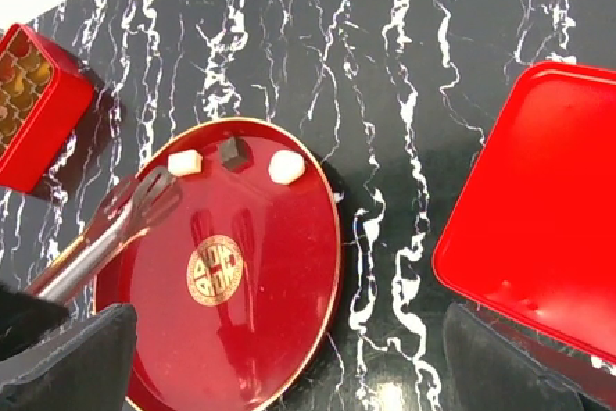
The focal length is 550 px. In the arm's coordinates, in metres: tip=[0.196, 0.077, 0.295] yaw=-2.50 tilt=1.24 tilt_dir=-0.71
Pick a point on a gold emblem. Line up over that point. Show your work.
Gold emblem: pixel (215, 261)
Going straight down, the gripper lands at: (508, 375)
Error right in the picture ≈ -0.263 m
Error up in the picture ≈ 0.120 m
Picture right, in the arm's axes = (cos(yaw), sin(yaw)) = (cos(-2.50), sin(-2.50)) = (-0.801, -0.598)
Picture up, in the arm's axes = (-sin(yaw), cos(yaw)) = (0.598, -0.801)
Move = error right · picture right + error up · picture up = -0.263 · (-0.801, -0.598) + 0.120 · (0.598, -0.801) = (0.282, 0.061) m
Target = tip + move = (0.196, 0.077) + (0.282, 0.061) = (0.478, 0.138) m
Distance to move = √(0.282² + 0.061²) = 0.289 m
Lined up already (within 0.02 m)? 0.289 ≥ 0.02, so no
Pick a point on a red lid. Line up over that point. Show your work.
Red lid: pixel (588, 232)
Going straight down, the gripper lands at: (508, 375)
Error right in the picture ≈ 0.063 m
Error up in the picture ≈ 0.093 m
Picture right, in the arm's axes = (cos(yaw), sin(yaw)) = (cos(-2.50), sin(-2.50)) = (-0.801, -0.598)
Picture up, in the arm's axes = (-sin(yaw), cos(yaw)) = (0.598, -0.801)
Move = error right · picture right + error up · picture up = 0.063 · (-0.801, -0.598) + 0.093 · (0.598, -0.801) = (0.005, -0.112) m
Target = tip + move = (0.196, 0.077) + (0.005, -0.112) = (0.201, -0.035) m
Distance to move = √(0.005² + (-0.112)²) = 0.112 m
Lined up already (within 0.02 m)? 0.112 ≥ 0.02, so no
